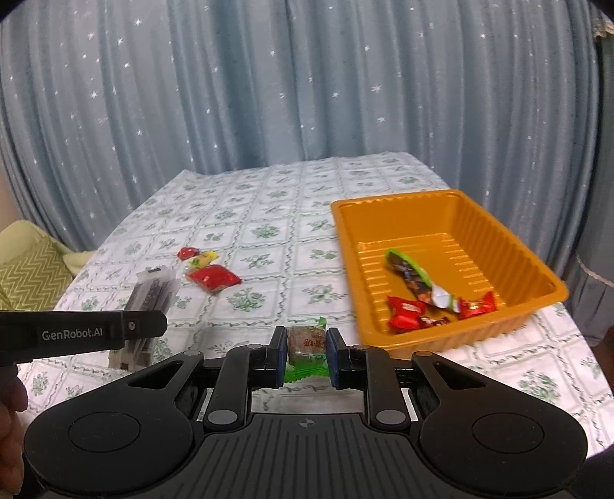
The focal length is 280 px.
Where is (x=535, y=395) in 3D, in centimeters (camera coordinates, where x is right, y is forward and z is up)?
(20.9, 17.9, -11.8)

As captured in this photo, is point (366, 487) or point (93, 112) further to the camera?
point (93, 112)

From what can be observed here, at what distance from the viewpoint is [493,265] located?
0.305 metres

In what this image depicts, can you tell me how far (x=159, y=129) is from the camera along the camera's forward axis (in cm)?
82.4

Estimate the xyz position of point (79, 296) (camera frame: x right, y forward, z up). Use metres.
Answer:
(-0.427, 0.414, -0.058)

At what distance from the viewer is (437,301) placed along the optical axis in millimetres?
266

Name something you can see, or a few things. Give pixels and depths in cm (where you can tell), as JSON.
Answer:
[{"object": "orange tray", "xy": [510, 234], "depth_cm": 27.8}, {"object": "green cushion", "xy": [27, 269]}, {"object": "long green-edged bar", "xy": [413, 275], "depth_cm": 31.4}, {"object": "green-wrapped brown snack", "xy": [307, 346], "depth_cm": 12.6}, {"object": "blue starred curtain", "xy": [307, 96], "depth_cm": 76.4}]

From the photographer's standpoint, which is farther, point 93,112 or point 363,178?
point 93,112

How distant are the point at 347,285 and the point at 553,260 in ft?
4.348

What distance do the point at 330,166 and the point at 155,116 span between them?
24.91 inches

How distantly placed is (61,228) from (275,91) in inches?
46.29

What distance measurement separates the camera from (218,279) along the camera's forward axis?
36.7 cm

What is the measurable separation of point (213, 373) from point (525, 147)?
4.224ft

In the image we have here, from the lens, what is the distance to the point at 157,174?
92.6cm

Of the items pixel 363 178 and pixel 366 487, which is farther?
pixel 363 178

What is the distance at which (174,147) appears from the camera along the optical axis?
2.845 feet

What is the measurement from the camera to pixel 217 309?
0.349 m

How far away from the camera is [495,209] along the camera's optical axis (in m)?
0.991
